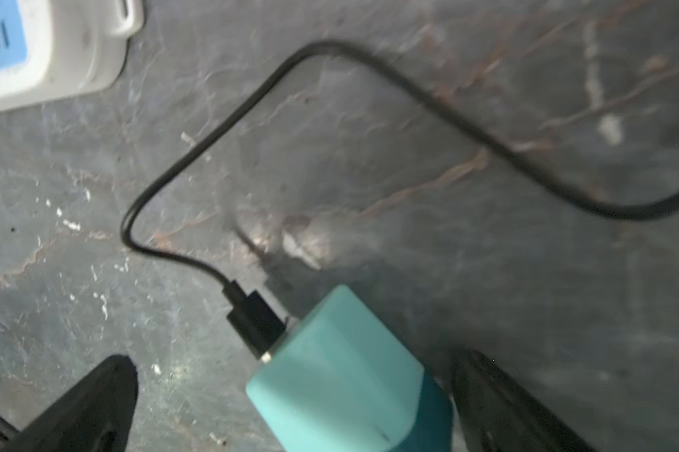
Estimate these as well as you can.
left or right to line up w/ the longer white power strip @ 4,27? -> left
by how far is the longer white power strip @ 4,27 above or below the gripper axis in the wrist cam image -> 8.0 centimeters up
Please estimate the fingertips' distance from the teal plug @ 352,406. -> around 1.8 centimeters
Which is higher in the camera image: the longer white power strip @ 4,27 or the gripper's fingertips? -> the longer white power strip @ 4,27
